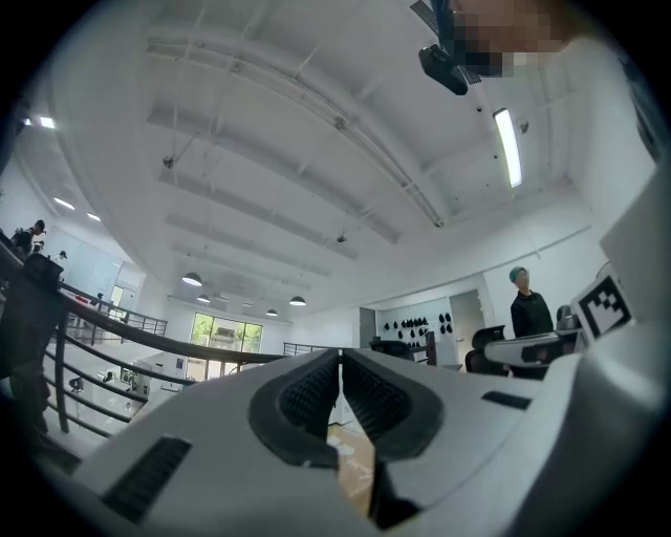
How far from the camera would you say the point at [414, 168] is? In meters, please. About 2.003 m
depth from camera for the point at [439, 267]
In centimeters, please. About 314.1 cm
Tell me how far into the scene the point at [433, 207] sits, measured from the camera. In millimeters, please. About 2661 mm
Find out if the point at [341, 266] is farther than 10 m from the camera No
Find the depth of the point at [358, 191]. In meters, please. About 2.769 m
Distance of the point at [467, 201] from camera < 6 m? Yes
